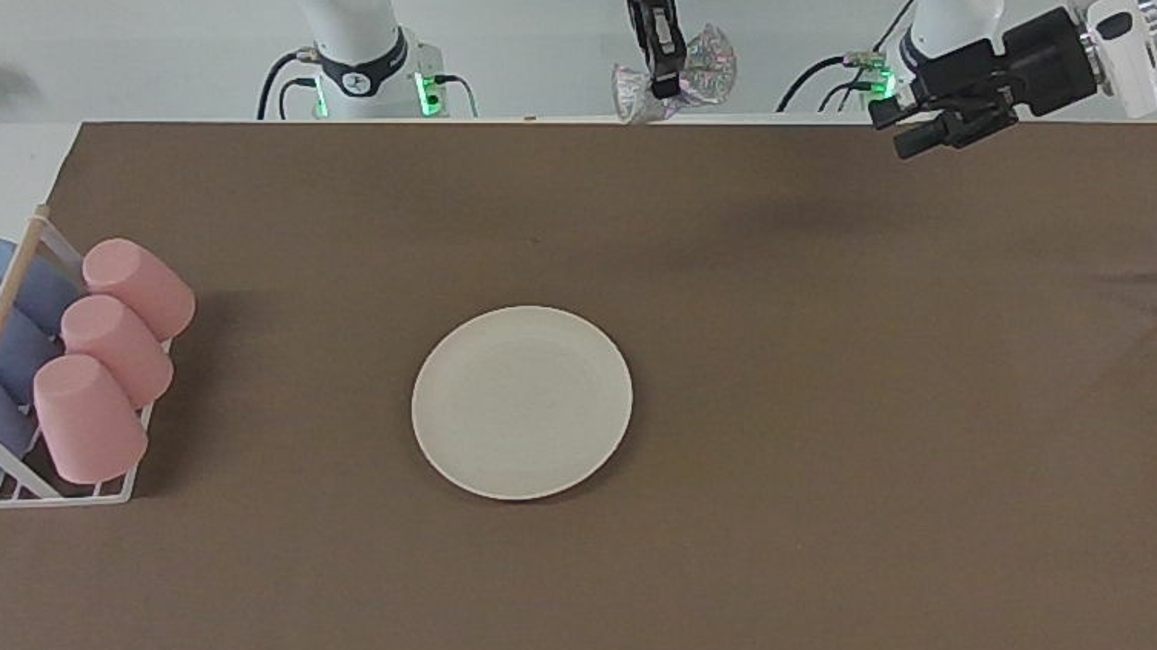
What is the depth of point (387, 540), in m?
0.909
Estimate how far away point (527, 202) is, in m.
1.167
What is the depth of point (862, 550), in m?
0.912
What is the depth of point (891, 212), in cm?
116.9
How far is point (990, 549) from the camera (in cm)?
91.7
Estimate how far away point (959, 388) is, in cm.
101.8
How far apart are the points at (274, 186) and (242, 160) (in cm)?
6.6
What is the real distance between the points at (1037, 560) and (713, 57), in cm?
56.5
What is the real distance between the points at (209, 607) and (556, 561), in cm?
32.0
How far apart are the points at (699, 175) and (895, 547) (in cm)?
51.8
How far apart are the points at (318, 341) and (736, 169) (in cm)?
54.5
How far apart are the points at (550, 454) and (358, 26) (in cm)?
63.9
